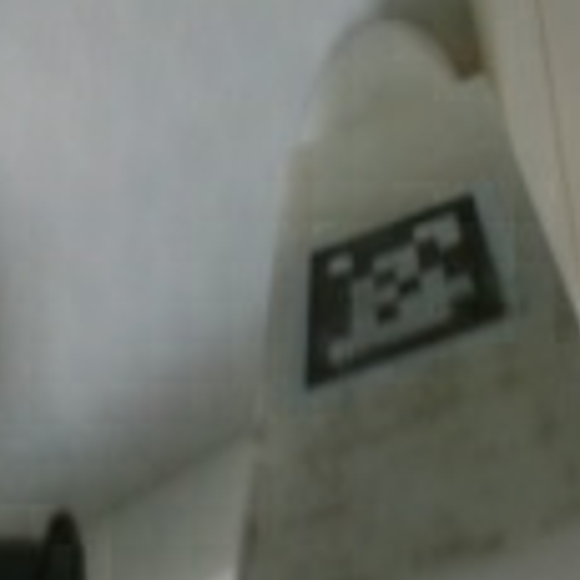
Question: Can you tell how far point (516, 88) is from the camera (cm)? No need to be exact. Tell me briefly.
Answer: Close to 12 cm.

Question: How far does the camera sit from point (264, 7) (cm)? No need to be exact. Answer in a sentence.
Answer: It's about 14 cm away.

Question: Is point (300, 380) in excess of 20 cm from the lens? Write 1 for yes and 0 for no.
Answer: 0

Question: Tell me the distance between the camera and point (108, 411). [cm] No need to be exact. Answer in a sentence.
Answer: I'd estimate 16 cm.

Question: What distance separates point (360, 300) from the camera (cm)? No need to be exact. Tell me briefly.
Answer: 9 cm or so.

Question: how far away is point (123, 315) from the camera in this shot
[cm] No need to be exact. Tell me briefly.
Answer: 16 cm from the camera.

